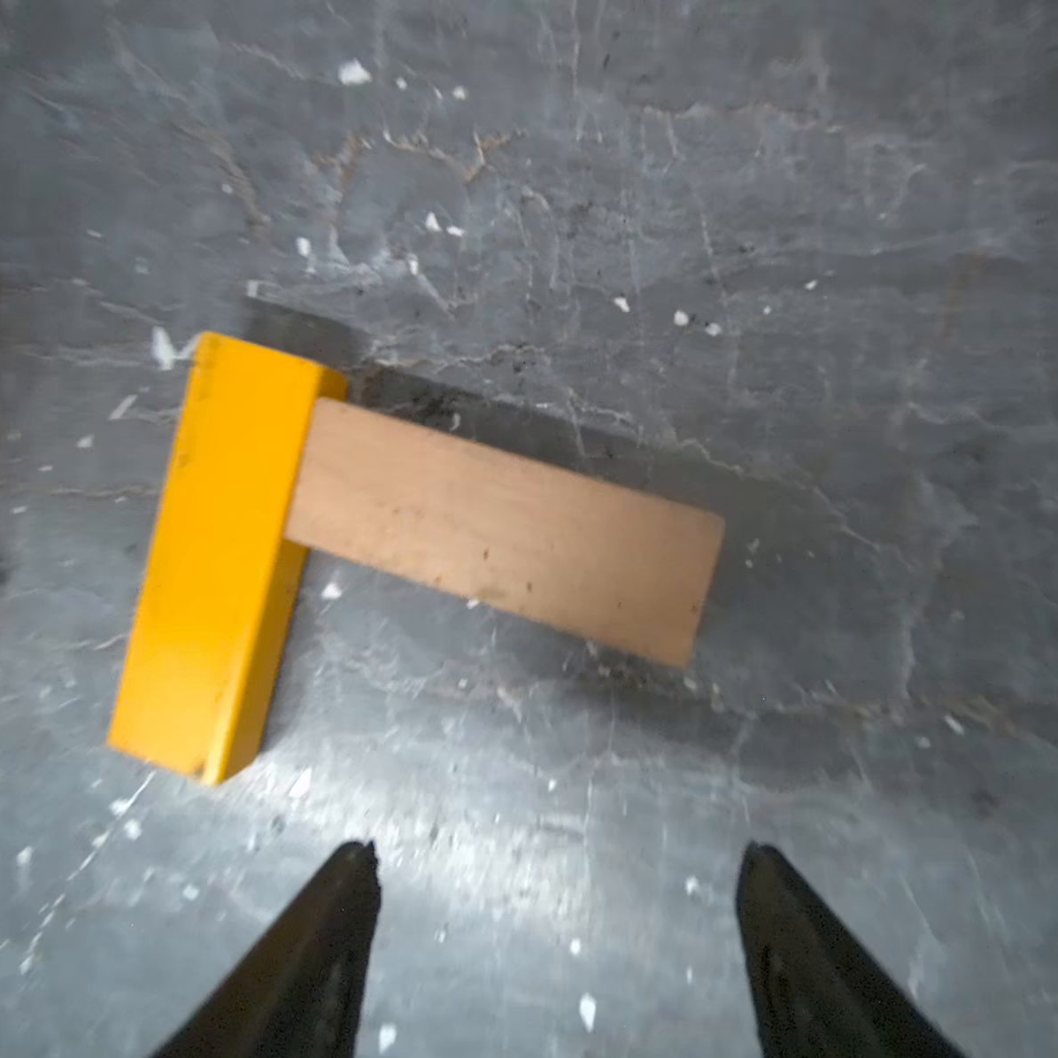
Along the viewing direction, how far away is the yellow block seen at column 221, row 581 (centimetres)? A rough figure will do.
It's 13 centimetres away.
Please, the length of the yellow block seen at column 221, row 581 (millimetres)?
Approximately 90 millimetres.
